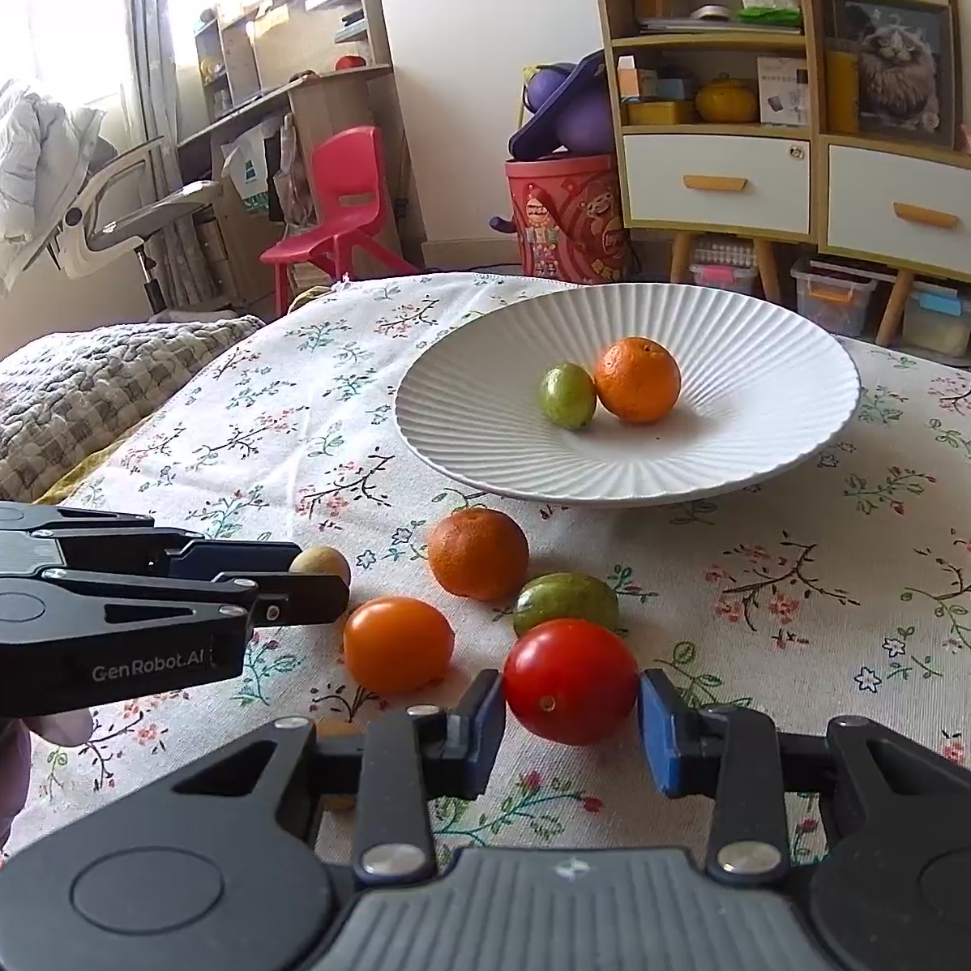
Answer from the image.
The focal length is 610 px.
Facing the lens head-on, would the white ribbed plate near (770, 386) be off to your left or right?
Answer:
Left
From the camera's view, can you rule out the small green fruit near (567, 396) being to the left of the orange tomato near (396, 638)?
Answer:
Yes
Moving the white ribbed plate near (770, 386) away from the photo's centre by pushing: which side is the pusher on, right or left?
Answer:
Left
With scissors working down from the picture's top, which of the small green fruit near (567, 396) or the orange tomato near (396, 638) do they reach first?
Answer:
The small green fruit
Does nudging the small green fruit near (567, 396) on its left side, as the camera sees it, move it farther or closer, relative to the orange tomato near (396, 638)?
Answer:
Farther
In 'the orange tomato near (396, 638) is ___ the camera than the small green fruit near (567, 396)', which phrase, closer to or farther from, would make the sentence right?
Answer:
Closer to
